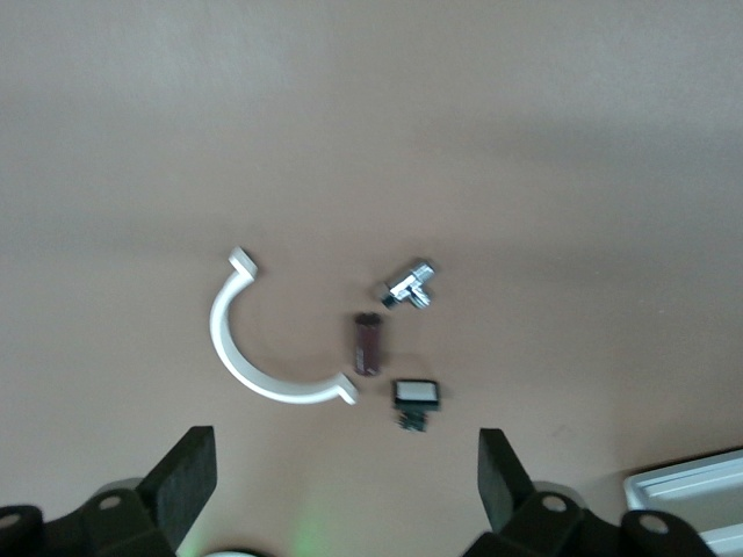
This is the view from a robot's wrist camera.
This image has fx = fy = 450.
Gripper needs to go left or right to reach the metal fitting seen at (406, 287)?

Right.

Given the gripper's current pointing direction, how far ahead of the fingertips is the metal fitting seen at (406, 287)?

0.276 m.

Determine, in the wrist camera frame, whether the TCP must shift up or down to point straight at the metal fitting seen at (406, 287).

Up.

